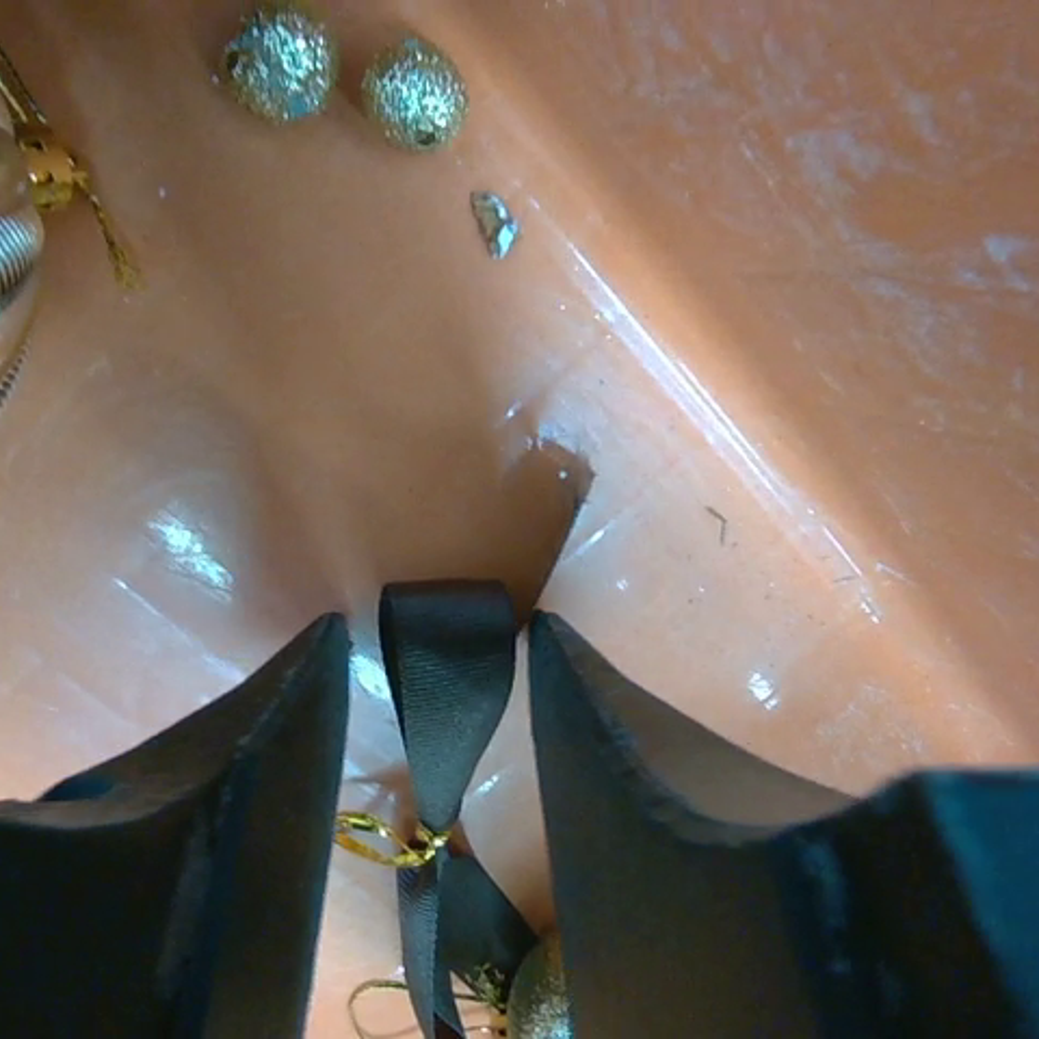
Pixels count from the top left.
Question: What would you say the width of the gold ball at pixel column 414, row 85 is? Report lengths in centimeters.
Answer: 1.5

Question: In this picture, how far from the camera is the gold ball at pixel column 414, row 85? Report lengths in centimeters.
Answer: 11.4

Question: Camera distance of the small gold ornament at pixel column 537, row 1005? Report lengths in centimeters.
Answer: 16.5

